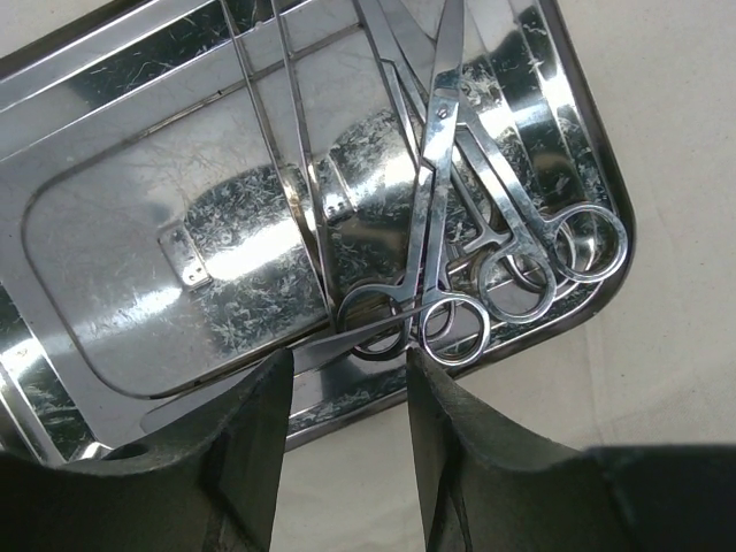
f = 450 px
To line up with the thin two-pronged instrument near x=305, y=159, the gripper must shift left.
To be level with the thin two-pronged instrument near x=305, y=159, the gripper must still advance 0.057 metres.
